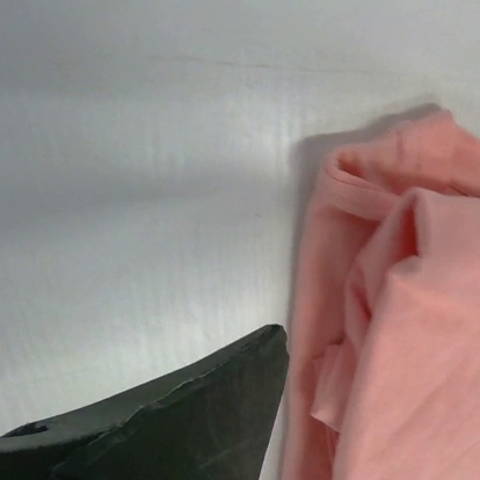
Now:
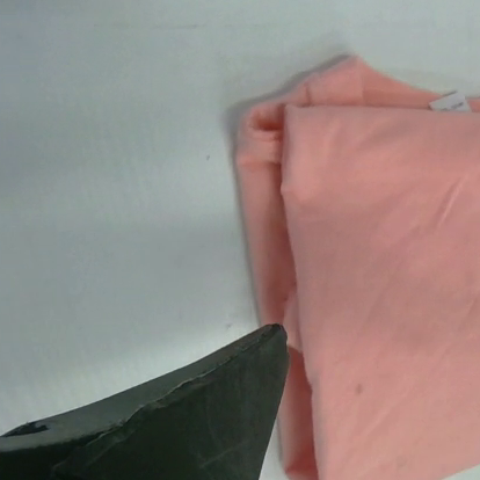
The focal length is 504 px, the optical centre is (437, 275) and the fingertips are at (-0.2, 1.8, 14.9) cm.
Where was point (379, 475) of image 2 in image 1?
out of view
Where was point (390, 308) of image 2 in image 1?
[435, 406]
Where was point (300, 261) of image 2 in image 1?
[373, 344]
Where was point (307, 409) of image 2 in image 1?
out of view
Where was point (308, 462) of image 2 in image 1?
out of view
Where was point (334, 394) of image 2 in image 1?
out of view
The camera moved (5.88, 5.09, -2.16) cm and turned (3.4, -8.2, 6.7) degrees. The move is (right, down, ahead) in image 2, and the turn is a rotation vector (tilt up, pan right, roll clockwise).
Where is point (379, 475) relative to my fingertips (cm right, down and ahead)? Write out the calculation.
In image 1: out of view, so can't triangulate
Depth ≈ 28.2 cm
Right of the camera = (x - centre x) × depth / focal length = (379 - 437) × 28.2 / 504 = -3.2 cm
Down from the camera = (y - centre y) × depth / focal length = (475 - 275) × 28.2 / 504 = 11.2 cm
From the fingertips = (right, down, depth) - fingertips = (-3.2, 11.2, 28.2) - (-0.2, 1.8, 14.9) = (-3.0, 9.4, 13.3) cm
Would the fingertips close on that exact spot? no
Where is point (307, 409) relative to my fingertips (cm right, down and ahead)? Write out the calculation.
In image 1: out of view, so can't triangulate
Depth ≈ 26.9 cm
Right of the camera = (x - centre x) × depth / focal length = (307 - 437) × 26.9 / 504 = -6.9 cm
Down from the camera = (y - centre y) × depth / focal length = (409 - 275) × 26.9 / 504 = 7.2 cm
From the fingertips = (right, down, depth) - fingertips = (-6.9, 7.2, 26.9) - (-0.2, 1.8, 14.9) = (-6.7, 5.4, 12.0) cm
Would the fingertips close on that exact spot? no
